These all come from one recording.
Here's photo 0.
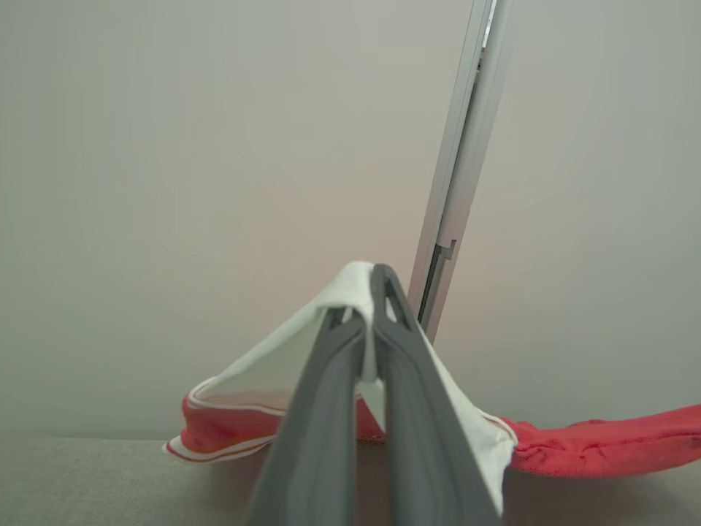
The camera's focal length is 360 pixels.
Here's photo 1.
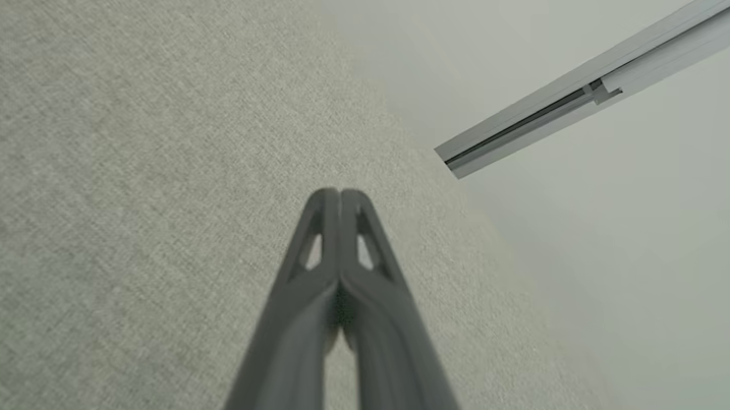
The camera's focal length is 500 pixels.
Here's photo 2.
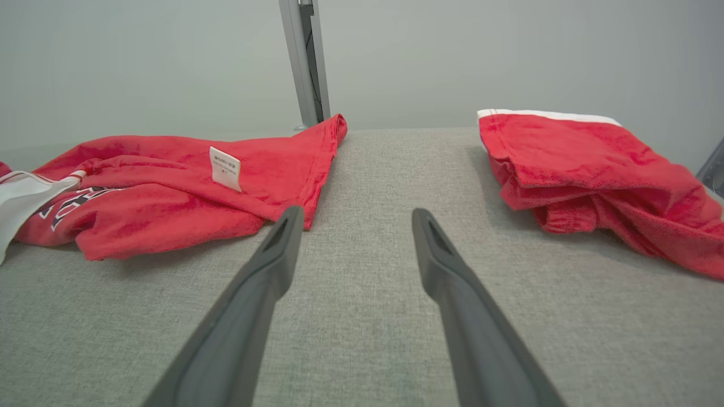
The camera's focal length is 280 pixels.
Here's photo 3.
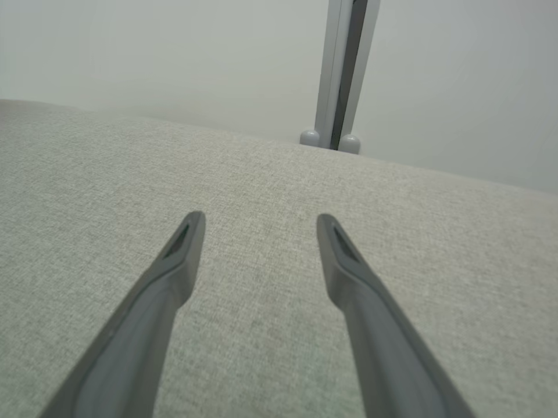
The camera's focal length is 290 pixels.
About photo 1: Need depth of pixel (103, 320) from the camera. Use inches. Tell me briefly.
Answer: Maybe 5.8 inches.
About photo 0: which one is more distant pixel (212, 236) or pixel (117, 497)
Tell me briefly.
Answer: Looks like pixel (212, 236).
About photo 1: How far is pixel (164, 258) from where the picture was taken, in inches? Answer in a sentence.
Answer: Pixel (164, 258) sits about 6.7 inches away.
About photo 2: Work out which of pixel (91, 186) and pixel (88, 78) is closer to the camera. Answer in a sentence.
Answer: Pretty sure it's pixel (91, 186).
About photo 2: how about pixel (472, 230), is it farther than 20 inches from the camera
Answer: No.
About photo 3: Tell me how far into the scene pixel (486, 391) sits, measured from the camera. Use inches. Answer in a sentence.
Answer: Pixel (486, 391) sits about 4.4 inches away.
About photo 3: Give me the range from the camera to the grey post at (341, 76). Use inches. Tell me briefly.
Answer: Maybe 19.9 inches.
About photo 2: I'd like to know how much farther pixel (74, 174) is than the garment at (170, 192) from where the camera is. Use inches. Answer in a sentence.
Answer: That's about 1.4 inches.
